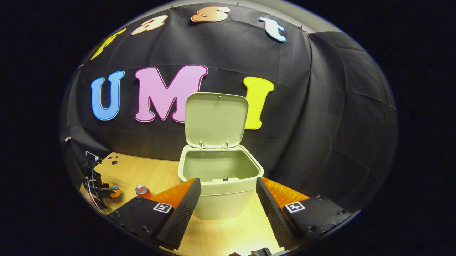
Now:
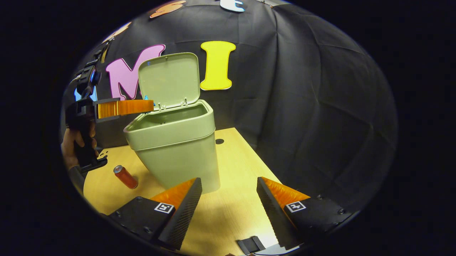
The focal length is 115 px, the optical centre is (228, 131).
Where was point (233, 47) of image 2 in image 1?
[272, 88]
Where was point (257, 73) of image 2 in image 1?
[284, 116]
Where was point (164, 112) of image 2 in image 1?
[205, 151]
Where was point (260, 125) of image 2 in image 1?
[275, 161]
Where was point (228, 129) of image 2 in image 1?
hidden
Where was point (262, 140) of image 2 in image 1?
[273, 175]
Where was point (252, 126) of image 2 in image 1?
[268, 163]
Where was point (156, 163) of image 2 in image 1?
[202, 203]
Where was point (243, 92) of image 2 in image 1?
[268, 132]
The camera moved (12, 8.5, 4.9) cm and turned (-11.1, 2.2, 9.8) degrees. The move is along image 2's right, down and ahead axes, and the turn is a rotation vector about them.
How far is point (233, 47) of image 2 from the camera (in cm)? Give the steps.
Match in image 1: (272, 88)
Lens distortion: too large to triangulate
Estimated depth: about 40.2 cm
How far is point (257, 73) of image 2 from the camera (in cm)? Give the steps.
Match in image 1: (284, 116)
Lens distortion: too large to triangulate
Estimated depth: about 52.6 cm
